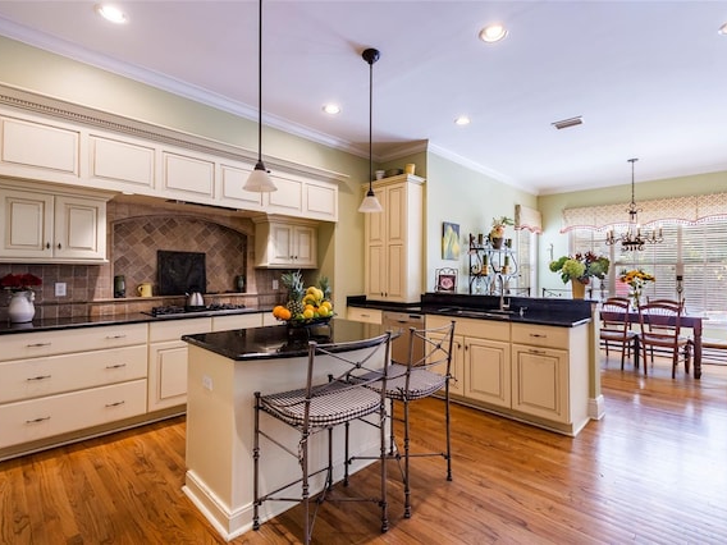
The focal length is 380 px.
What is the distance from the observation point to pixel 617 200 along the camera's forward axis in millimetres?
6350

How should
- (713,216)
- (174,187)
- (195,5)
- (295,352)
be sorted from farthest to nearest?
(713,216)
(174,187)
(195,5)
(295,352)

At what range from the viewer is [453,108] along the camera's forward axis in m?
3.69

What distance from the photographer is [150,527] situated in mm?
1916

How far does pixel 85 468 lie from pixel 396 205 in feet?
11.9

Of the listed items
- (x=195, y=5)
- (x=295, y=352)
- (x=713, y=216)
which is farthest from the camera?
(x=713, y=216)

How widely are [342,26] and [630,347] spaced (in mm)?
5175

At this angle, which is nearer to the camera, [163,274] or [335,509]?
[335,509]

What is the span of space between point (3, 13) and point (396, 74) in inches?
104

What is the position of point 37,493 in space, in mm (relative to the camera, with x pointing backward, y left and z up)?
(-2208, 1863, -1263)

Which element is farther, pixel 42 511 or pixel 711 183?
pixel 711 183

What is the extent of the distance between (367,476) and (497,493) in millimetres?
778

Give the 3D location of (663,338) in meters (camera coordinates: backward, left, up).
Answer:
(-4.65, -3.73, -0.82)

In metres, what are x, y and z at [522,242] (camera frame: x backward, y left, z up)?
(-6.83, -2.89, 0.55)

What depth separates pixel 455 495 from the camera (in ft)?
7.17

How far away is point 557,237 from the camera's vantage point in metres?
7.06

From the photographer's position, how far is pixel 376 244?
15.5 ft

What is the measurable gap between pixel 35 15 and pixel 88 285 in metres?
1.95

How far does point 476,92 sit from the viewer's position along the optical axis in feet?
11.1

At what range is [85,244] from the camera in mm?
3008

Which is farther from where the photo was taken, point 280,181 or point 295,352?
point 280,181

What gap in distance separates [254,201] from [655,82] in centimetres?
369

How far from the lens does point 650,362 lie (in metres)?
5.22
